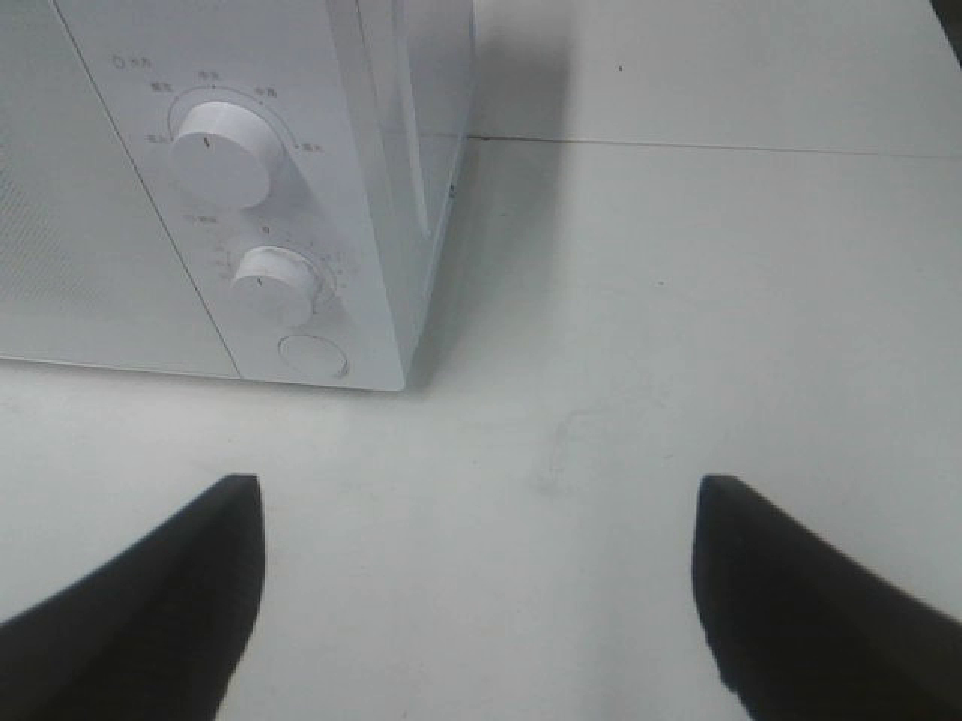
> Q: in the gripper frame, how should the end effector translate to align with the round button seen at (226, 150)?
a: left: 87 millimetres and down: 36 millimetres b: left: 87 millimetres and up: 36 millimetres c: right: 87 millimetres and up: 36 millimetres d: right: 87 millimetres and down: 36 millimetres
b
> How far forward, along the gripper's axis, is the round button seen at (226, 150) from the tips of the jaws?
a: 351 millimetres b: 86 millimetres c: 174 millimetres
c
